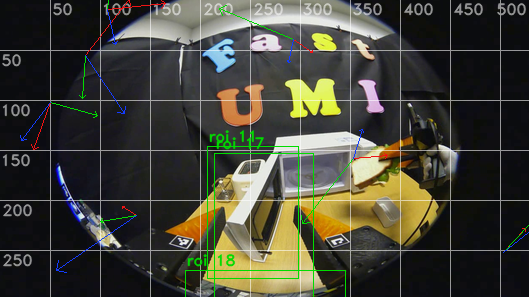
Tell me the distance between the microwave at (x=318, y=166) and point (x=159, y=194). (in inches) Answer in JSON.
{"value_in": 36.8}
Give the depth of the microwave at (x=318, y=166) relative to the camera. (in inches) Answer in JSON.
{"value_in": 26.2}
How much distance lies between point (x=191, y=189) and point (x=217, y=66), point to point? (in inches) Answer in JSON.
{"value_in": 39.2}
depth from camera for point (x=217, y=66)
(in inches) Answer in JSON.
{"value_in": 29.4}
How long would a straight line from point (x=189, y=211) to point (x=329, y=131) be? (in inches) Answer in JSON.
{"value_in": 45.1}
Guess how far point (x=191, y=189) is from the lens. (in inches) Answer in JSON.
{"value_in": 30.9}
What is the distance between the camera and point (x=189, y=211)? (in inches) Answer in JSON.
{"value_in": 29.1}
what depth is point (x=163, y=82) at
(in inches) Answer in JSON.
{"value_in": 22.8}
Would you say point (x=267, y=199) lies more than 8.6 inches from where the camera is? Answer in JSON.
{"value": true}
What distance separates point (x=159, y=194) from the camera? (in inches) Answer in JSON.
{"value_in": 22.9}
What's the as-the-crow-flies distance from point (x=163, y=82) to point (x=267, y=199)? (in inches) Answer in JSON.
{"value_in": 37.2}
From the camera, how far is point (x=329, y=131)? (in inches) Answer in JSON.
{"value_in": 32.4}
